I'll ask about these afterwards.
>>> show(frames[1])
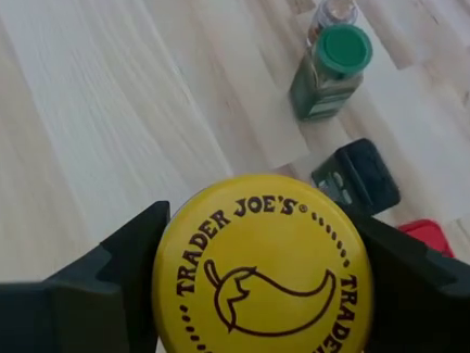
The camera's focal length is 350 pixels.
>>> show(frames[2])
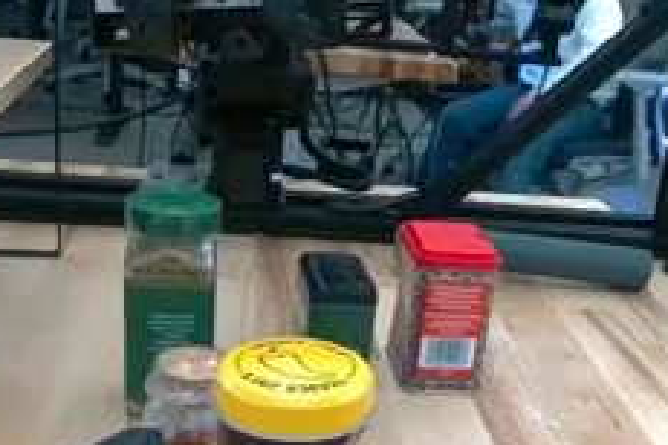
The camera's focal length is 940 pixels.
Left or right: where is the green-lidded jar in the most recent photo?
left
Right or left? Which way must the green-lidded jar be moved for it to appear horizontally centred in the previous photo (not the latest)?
left
